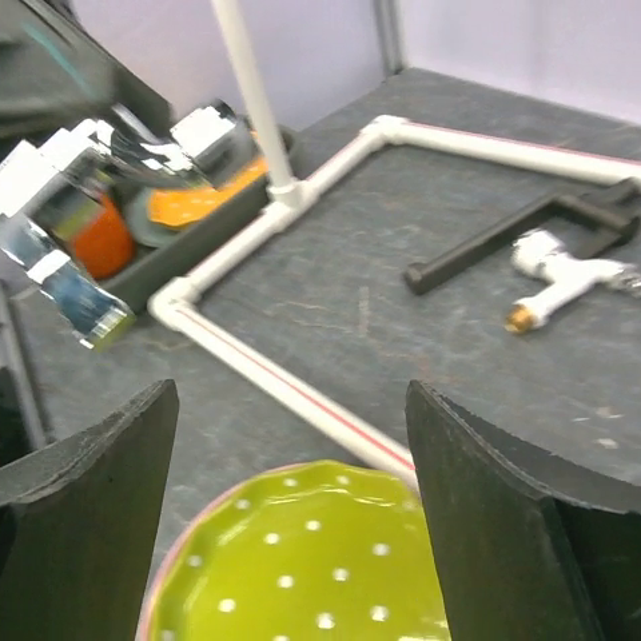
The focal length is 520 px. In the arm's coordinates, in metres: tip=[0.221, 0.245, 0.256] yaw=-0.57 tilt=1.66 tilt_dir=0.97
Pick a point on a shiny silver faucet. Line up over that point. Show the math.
Shiny silver faucet: pixel (35, 203)
Where the gripper would land: (386, 614)
Error right in the picture ≈ -0.061 m
Error up in the picture ≈ 0.040 m
Picture right, in the arm's axes = (cos(yaw), sin(yaw)) = (cos(-0.57), sin(-0.57)) = (0.842, -0.540)
Picture up, in the arm's axes = (-sin(yaw), cos(yaw)) = (0.540, 0.842)
Move = error right · picture right + error up · picture up = -0.061 · (0.842, -0.540) + 0.040 · (0.540, 0.842) = (-0.030, 0.067) m
Target = tip + move = (0.221, 0.245) + (-0.030, 0.067) = (0.191, 0.312) m
Distance to move = √((-0.030)² + 0.067²) = 0.073 m
Already lined up (within 0.02 m)? 0.073 ≥ 0.02, so no
